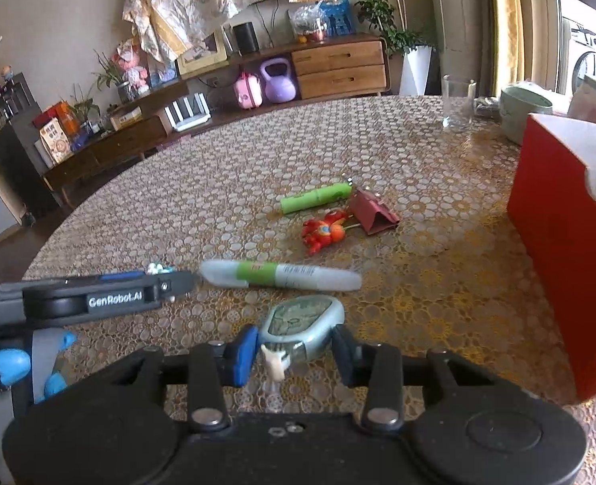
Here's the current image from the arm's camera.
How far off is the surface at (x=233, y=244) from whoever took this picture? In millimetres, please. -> 292
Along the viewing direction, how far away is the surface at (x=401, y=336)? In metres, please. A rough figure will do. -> 0.19
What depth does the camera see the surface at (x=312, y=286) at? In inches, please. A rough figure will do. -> 9
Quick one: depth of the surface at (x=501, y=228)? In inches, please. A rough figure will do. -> 9
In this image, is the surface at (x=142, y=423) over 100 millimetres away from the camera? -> No
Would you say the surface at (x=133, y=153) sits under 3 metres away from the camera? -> Yes
